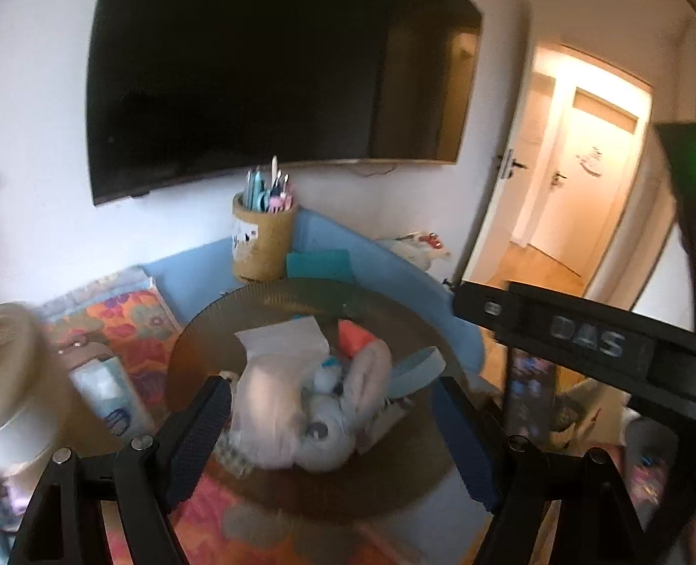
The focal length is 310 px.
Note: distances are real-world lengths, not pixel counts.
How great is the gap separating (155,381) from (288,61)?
1.432 ft

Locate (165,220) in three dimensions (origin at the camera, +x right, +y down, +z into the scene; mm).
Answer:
(-296, -105, 436)

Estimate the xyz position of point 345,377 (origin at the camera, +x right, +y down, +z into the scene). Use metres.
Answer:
(-0.002, 0.076, 0.239)

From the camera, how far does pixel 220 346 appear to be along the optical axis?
0.27 m

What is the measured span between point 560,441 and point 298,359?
1.51 meters

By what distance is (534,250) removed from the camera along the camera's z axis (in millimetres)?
3152

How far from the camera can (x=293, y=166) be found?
0.46m

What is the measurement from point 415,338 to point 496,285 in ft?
7.00

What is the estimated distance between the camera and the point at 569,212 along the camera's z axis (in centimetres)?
280.1

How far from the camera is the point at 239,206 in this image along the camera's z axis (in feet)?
1.29

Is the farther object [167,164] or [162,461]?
[167,164]

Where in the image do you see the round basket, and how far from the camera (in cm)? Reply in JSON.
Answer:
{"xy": [211, 334], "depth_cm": 26.9}

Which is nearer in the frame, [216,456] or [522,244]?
[216,456]

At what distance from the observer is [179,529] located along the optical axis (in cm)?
15.6

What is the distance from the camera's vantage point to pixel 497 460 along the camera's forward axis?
2.56 inches

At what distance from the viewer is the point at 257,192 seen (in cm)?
41.1

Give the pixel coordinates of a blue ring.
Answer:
(414, 371)

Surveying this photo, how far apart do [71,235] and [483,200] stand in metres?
1.84

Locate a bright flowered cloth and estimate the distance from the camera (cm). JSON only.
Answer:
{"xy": [125, 313], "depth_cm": 32.7}

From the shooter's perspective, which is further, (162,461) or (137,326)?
(137,326)
